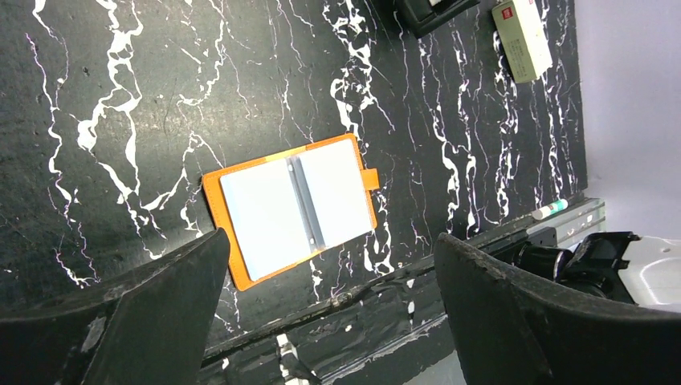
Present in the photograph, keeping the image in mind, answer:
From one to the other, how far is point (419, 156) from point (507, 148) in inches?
7.11

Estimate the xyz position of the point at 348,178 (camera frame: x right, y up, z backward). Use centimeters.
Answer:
(1.4, 1.7, -33.8)

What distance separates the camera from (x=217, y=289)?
0.448 feet

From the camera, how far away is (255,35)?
303 mm

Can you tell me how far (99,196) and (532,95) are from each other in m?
0.583

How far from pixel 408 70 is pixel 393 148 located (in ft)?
0.307

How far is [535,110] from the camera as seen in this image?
545 millimetres

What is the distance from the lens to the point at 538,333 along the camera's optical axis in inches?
2.88

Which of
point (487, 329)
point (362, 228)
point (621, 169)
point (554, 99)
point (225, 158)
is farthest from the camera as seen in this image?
point (621, 169)

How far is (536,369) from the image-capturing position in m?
0.074

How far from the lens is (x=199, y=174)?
11.08 inches

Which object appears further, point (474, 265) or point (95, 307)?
point (474, 265)

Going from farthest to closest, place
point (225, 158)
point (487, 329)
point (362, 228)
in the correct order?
point (362, 228), point (225, 158), point (487, 329)

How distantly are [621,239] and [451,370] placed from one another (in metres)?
0.263

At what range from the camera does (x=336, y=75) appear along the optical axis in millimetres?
349

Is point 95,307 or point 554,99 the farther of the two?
point 554,99

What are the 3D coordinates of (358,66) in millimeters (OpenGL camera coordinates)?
(25, 136, -362)

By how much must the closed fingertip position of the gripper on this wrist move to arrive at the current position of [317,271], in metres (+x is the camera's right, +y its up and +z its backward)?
(-0.014, -0.057, -0.193)

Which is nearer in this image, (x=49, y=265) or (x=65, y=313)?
(x=65, y=313)

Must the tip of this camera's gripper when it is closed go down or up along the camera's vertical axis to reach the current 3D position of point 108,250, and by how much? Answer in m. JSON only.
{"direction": "down", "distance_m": 0.022}

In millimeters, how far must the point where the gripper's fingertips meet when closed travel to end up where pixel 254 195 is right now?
164

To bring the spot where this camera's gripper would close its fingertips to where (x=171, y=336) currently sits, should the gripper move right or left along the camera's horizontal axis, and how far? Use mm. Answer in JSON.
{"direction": "left", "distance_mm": 44}

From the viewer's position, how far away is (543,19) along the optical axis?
552mm

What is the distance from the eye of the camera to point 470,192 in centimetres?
46.5

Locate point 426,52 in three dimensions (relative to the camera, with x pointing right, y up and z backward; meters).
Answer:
(0.110, 0.172, -0.414)

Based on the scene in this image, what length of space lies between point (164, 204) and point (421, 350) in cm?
33.5

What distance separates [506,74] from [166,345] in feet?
1.800
